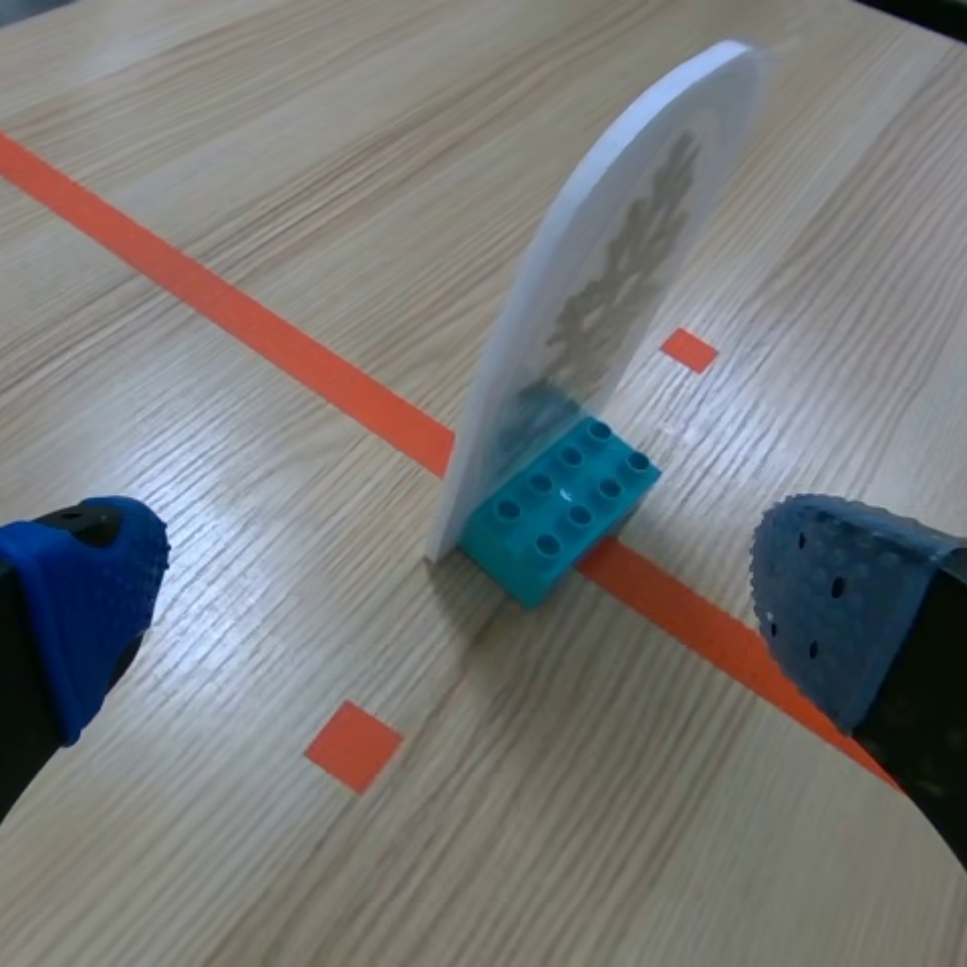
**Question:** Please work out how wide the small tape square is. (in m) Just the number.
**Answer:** 0.019

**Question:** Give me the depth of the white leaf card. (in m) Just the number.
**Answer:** 0.202

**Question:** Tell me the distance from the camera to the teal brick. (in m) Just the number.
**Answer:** 0.248

